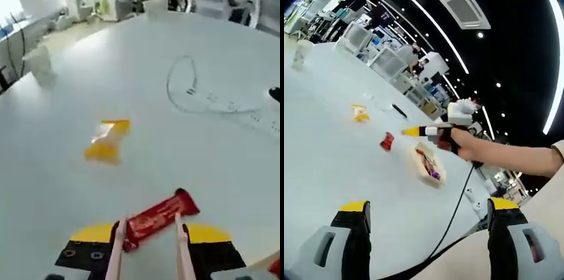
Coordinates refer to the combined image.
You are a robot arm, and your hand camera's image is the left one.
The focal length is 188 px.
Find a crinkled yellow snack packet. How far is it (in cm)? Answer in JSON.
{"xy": [106, 140], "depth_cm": 25.5}
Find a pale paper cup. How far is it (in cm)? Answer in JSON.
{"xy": [40, 63], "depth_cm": 40.2}
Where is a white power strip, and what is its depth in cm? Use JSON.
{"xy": [253, 115], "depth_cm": 29.5}
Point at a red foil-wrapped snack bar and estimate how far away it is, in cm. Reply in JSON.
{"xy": [157, 217], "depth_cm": 19.4}
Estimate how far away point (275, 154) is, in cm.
23.9
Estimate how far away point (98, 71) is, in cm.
42.7
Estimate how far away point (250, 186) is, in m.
0.215
